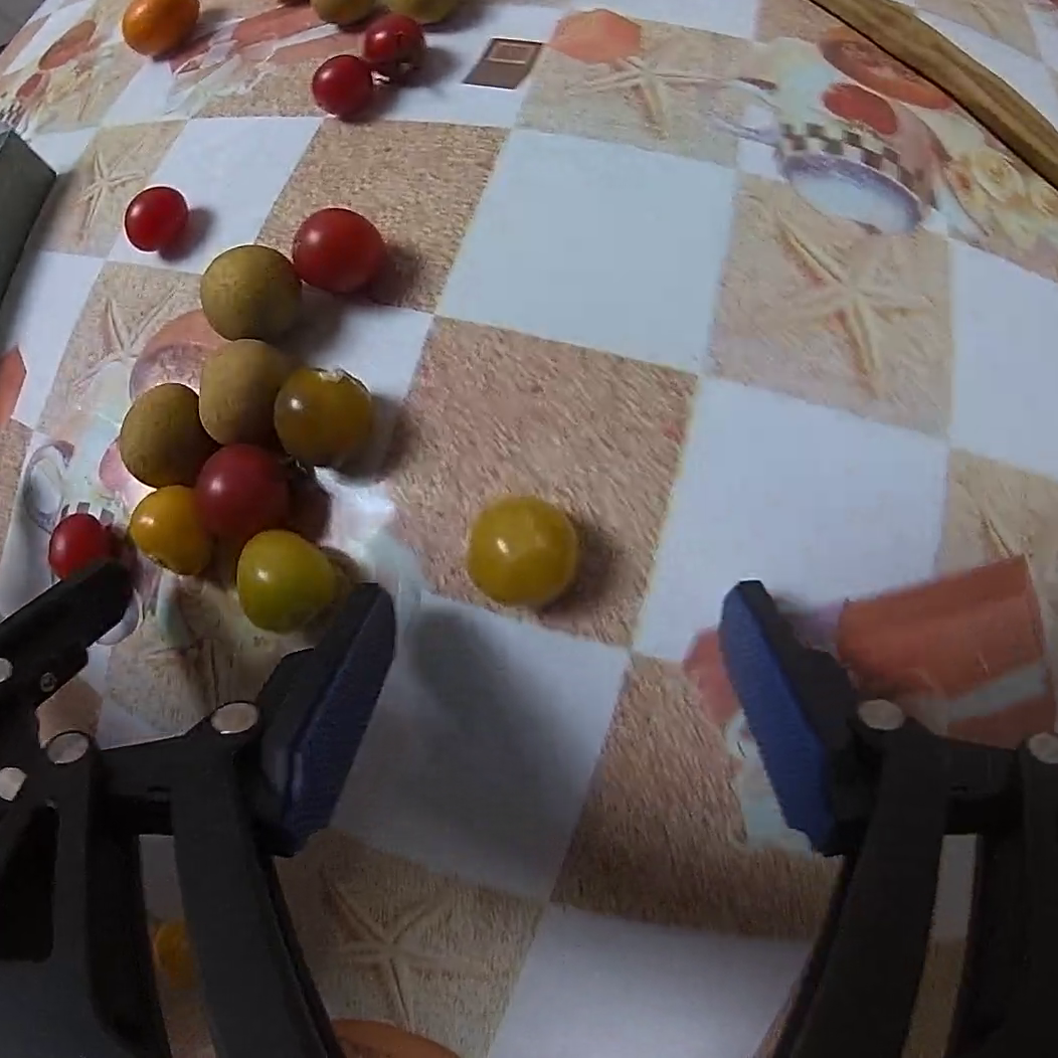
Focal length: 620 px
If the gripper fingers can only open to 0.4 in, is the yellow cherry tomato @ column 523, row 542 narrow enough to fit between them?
No
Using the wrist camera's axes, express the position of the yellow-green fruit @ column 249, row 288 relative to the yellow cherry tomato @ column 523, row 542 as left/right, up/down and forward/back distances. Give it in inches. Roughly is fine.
left by 3, up by 2, forward by 1
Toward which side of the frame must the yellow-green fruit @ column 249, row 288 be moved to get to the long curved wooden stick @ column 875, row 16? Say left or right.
right
